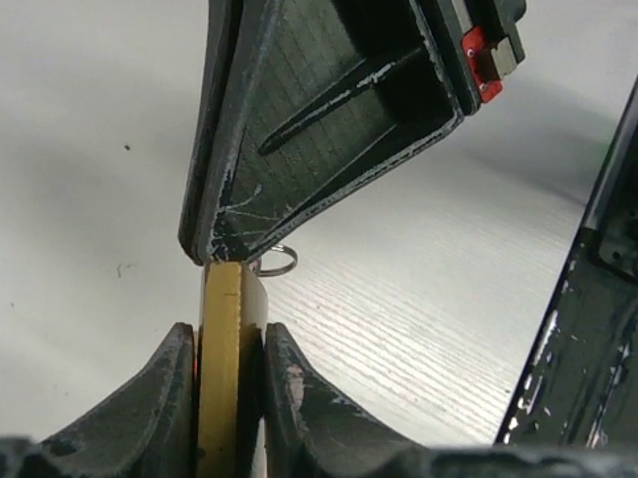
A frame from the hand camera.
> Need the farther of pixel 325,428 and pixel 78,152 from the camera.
pixel 78,152
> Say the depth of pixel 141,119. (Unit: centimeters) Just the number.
44.7
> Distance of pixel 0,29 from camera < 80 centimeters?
Yes
